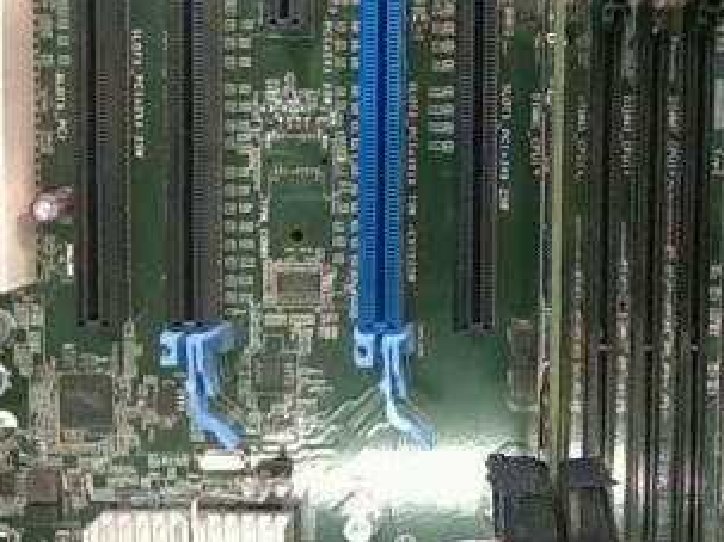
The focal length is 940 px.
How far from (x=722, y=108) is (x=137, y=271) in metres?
0.136

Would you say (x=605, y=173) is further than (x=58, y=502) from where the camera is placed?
No

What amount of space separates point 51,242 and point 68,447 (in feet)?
0.153

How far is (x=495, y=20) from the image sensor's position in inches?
7.79

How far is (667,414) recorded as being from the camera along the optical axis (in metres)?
0.207

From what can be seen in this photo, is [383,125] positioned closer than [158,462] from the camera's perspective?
Yes

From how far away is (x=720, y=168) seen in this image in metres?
0.200

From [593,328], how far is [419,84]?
2.62 inches

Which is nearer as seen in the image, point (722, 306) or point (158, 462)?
point (722, 306)

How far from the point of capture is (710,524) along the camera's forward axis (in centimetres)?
21.0

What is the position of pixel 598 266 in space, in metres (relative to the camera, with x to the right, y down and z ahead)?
(0.052, -0.001, 0.204)

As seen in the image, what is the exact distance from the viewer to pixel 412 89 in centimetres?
20.7

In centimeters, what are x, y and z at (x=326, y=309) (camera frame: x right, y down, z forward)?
(-0.7, 0.8, 21.6)

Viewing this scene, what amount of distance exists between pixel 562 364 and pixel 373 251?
4.9 cm

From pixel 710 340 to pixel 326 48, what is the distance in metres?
0.108

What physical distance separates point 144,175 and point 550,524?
0.128 meters

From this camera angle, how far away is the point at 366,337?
8.01 inches

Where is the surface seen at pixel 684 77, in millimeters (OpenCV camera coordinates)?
(70, -42, 196)

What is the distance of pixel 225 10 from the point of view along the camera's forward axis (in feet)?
0.690

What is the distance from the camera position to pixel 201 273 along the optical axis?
8.22 inches

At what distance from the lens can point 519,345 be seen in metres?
0.211
